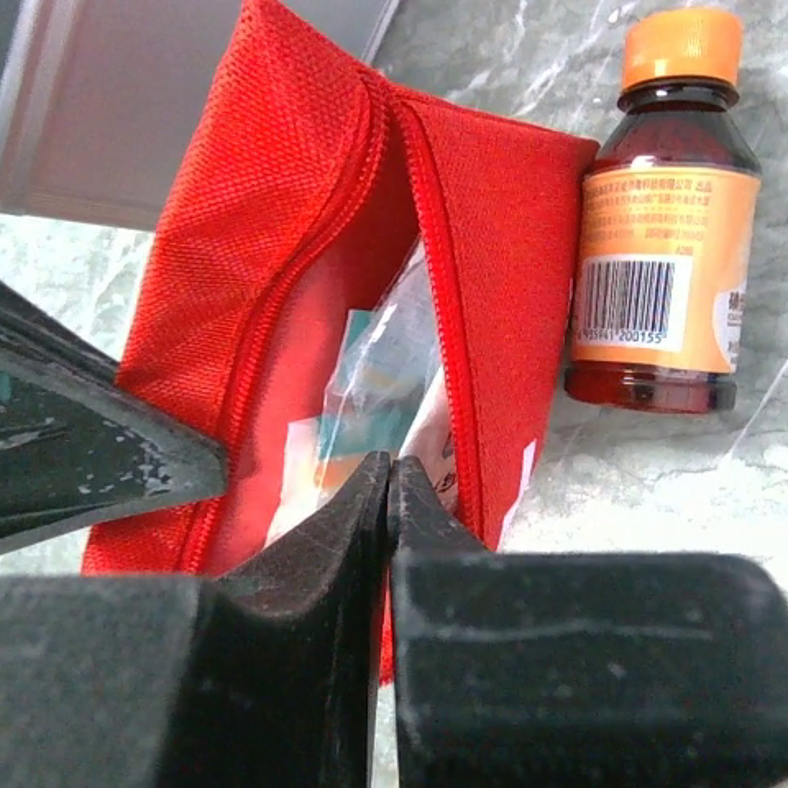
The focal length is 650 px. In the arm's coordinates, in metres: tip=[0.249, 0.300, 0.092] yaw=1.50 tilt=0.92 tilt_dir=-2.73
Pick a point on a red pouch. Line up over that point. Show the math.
Red pouch: pixel (319, 164)
Going straight down, the gripper lands at: (534, 419)
Error right in the image: about 0.005 m (as if seen from straight overhead; perspective puts the point's pixel left of the landing spot)
Error up in the image: about 0.059 m
Image right, in the arm's axes = (cos(yaw), sin(yaw)) = (cos(1.50), sin(1.50)) = (0.071, 0.997)
Image up, in the arm's axes = (-sin(yaw), cos(yaw)) = (-0.997, 0.071)
Move = error right * image right + error up * image up = 0.005 * (0.071, 0.997) + 0.059 * (-0.997, 0.071) = (-0.058, 0.009) m
New position = tip + move = (0.249, 0.300) + (-0.058, 0.009) = (0.191, 0.309) m
Distance to move = sqrt((-0.058)^2 + 0.009^2) = 0.059 m
Lined up before moving (within 0.02 m)? 0.059 >= 0.02, so no
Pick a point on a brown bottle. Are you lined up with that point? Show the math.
Brown bottle: pixel (673, 179)
Going straight down, the gripper lands at: (534, 419)
Error right in the image: about 0.049 m
Error up in the image: about 0.067 m
Image right, in the arm's axes = (cos(yaw), sin(yaw)) = (cos(1.50), sin(1.50)) = (0.071, 0.997)
Image up, in the arm's axes = (-sin(yaw), cos(yaw)) = (-0.997, 0.071)
Move = error right * image right + error up * image up = 0.049 * (0.071, 0.997) + 0.067 * (-0.997, 0.071) = (-0.063, 0.054) m
New position = tip + move = (0.249, 0.300) + (-0.063, 0.054) = (0.186, 0.354) m
Distance to move = sqrt((-0.063)^2 + 0.054^2) = 0.083 m
Lined up (within 0.02 m)? 0.083 >= 0.02, so no
